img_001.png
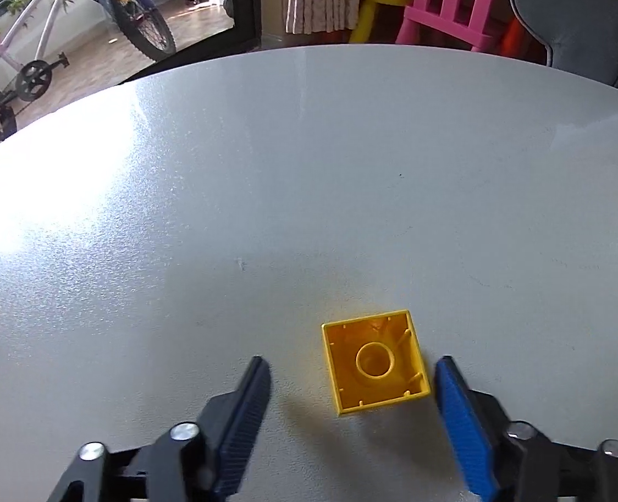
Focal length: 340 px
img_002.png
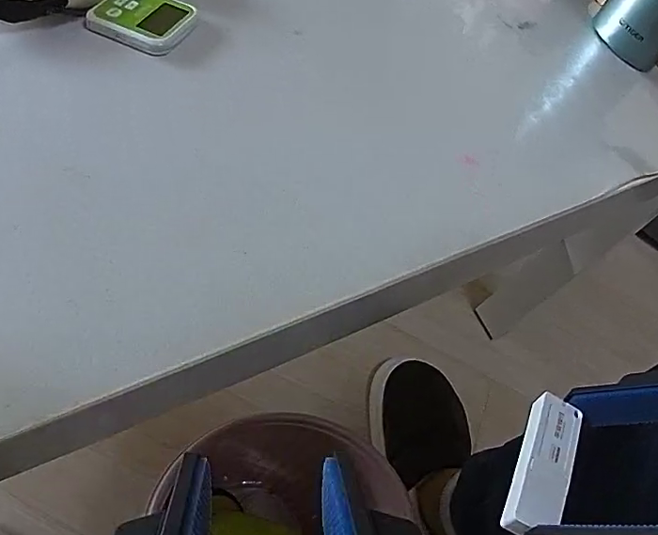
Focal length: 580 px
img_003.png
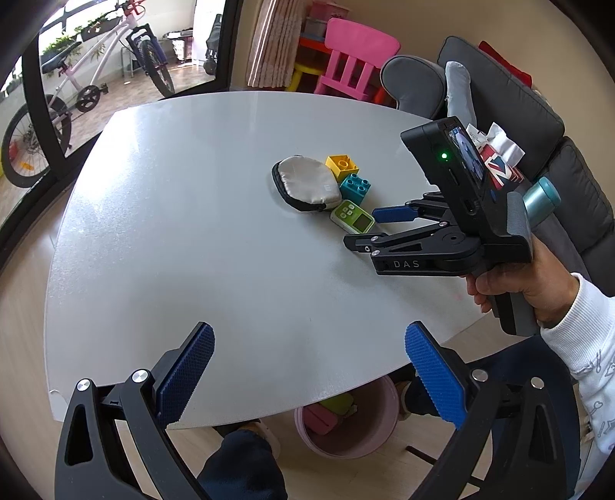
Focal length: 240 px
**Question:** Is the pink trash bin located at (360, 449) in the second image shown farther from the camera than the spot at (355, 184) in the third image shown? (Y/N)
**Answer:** Y

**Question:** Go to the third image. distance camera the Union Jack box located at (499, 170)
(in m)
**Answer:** 0.369 m

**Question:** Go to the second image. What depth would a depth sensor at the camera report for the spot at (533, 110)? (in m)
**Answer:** 0.321 m

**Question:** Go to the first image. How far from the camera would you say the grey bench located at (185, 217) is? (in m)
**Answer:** 0.174 m

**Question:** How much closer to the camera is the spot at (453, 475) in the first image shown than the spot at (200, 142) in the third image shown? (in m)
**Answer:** 0.184 m

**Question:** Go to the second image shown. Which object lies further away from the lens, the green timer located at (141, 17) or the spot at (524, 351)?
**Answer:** the spot at (524, 351)

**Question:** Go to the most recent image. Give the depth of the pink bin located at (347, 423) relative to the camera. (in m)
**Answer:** 0.503 m

